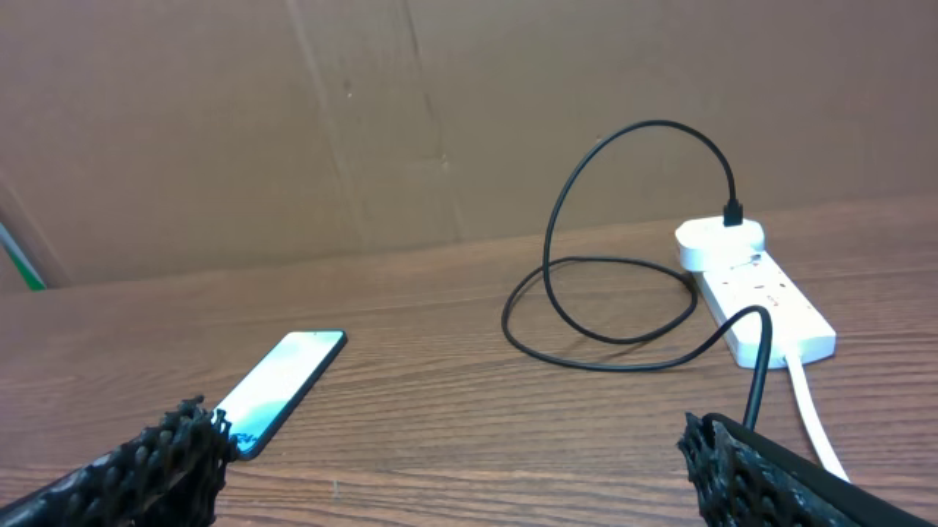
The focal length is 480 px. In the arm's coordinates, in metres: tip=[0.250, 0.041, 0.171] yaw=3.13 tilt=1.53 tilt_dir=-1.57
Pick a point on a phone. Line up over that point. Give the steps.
Phone: at (258, 404)
Where the gripper would land: below the image
Offset right in the image ≈ -0.220 m
Offset up in the image ≈ 0.237 m
Image right, in the arm's axes = (cos(yaw), sin(yaw)) = (cos(3.13), sin(3.13)) = (-1.000, 0.012)
Image up, in the arm's axes = (-sin(yaw), cos(yaw)) = (-0.012, -1.000)
Move = offset right × image right + offset up × image up = -0.220 × (-1.000, 0.012) + 0.237 × (-0.012, -1.000) = (0.217, -0.240) m
New position = tip + move = (0.250, 0.041) + (0.217, -0.240) = (0.467, -0.199) m
Length of the move = √(0.217² + (-0.240)²) = 0.324 m
Lined up before moving (within 0.02 m)? 0.324 ≥ 0.02, so no
